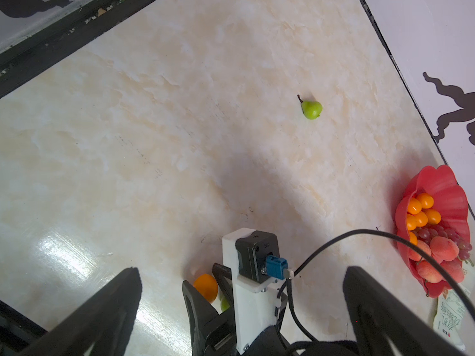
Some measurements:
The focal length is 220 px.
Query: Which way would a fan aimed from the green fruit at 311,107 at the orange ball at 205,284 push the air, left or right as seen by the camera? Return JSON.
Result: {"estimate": "left"}
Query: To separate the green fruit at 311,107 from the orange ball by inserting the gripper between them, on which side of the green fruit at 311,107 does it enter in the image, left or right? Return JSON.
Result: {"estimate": "left"}
